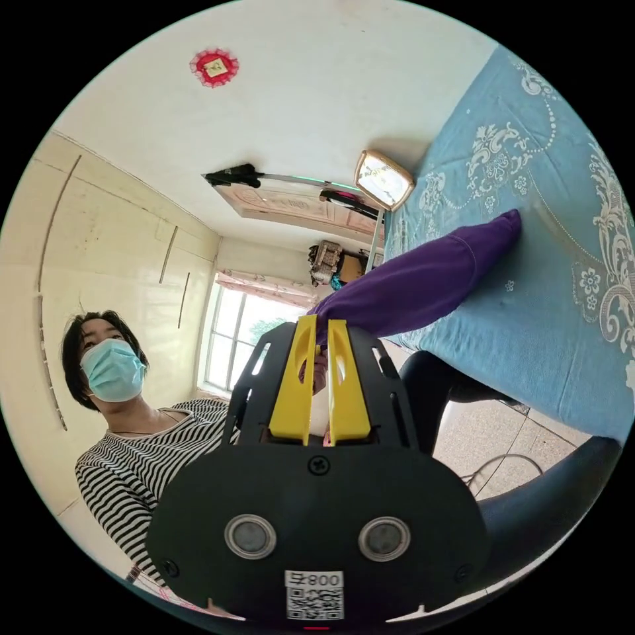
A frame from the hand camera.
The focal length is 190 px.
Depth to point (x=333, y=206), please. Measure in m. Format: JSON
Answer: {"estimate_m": 1.45}
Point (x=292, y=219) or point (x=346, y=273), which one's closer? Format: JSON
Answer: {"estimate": "point (x=292, y=219)"}
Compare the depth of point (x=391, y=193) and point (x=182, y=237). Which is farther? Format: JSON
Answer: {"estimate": "point (x=182, y=237)"}
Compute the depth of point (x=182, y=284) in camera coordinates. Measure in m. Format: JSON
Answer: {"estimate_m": 2.47}
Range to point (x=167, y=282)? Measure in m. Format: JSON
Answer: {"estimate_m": 2.14}
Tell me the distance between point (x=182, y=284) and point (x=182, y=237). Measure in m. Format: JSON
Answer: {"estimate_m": 0.75}
